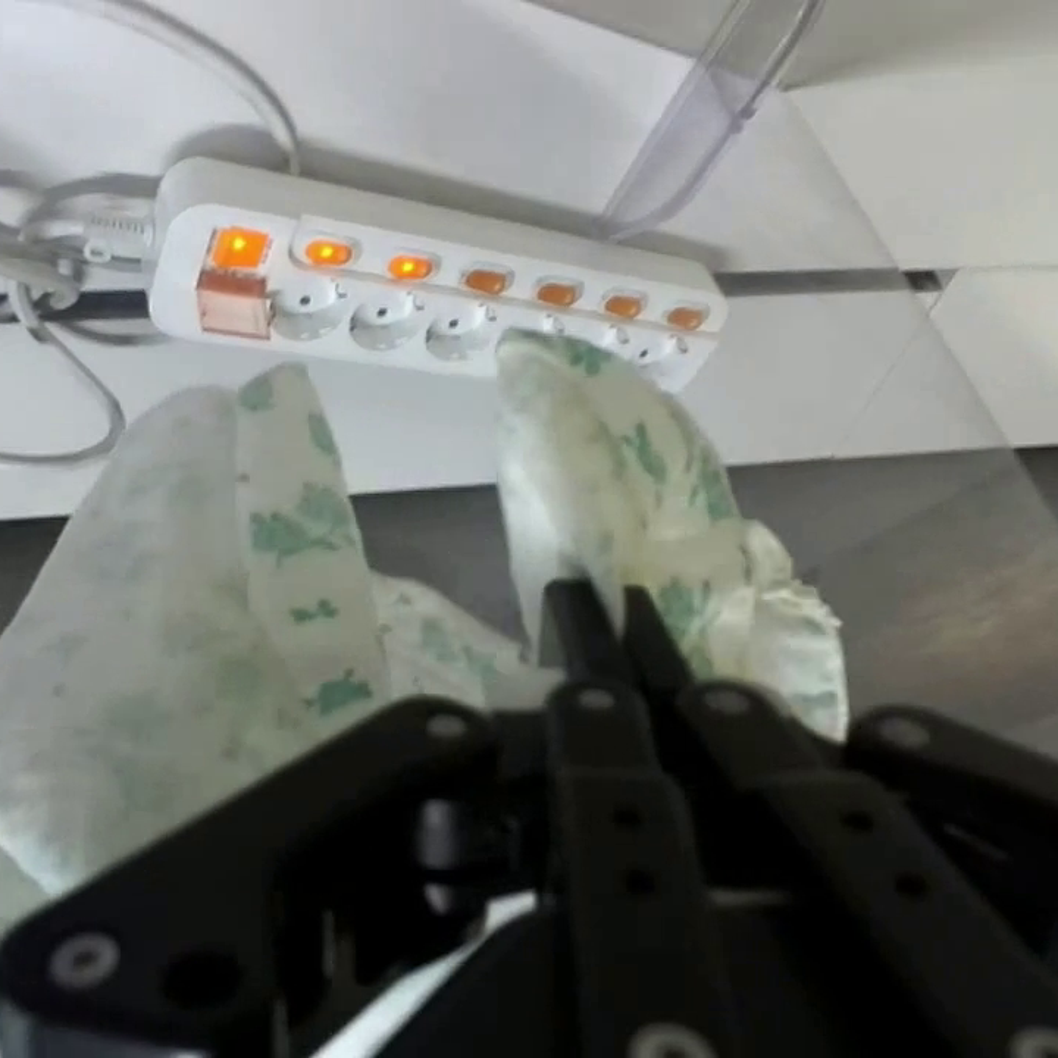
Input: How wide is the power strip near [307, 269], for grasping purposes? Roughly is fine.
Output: approx. 8 cm
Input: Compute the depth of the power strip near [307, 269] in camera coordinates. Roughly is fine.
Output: approx. 50 cm
